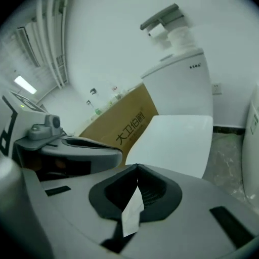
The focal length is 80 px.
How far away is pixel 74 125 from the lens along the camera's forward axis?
3.048m

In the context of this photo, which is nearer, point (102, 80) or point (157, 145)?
point (157, 145)

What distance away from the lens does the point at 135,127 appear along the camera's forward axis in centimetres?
65.8

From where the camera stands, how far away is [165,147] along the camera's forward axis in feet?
1.019

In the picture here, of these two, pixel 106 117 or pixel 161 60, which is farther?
pixel 106 117

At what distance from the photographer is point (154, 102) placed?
48.3 cm

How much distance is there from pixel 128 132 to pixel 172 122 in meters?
0.354

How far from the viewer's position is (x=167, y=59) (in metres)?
0.236

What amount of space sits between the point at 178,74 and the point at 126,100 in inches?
16.28

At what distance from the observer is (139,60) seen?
0.548 metres

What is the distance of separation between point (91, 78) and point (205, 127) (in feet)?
5.995

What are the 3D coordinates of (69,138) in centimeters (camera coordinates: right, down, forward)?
(-9.7, 1.4, 10.9)

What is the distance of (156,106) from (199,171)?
0.445 m

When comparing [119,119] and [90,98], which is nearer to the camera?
[119,119]

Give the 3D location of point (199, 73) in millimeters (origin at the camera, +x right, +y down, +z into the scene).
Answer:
(272, -226, 186)

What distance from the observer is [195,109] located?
0.298m

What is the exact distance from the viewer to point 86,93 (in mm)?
2099
